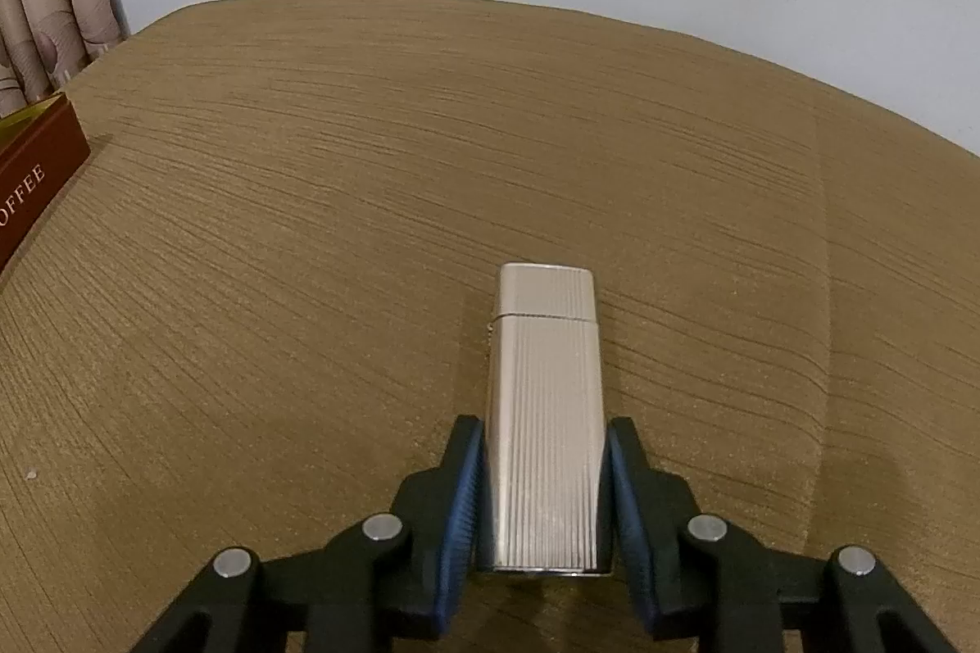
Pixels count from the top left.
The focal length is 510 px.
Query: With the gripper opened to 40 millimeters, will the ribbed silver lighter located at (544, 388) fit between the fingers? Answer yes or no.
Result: Yes
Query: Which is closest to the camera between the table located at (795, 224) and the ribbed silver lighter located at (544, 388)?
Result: The ribbed silver lighter
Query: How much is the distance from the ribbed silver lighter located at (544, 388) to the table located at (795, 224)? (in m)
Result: 0.133 meters
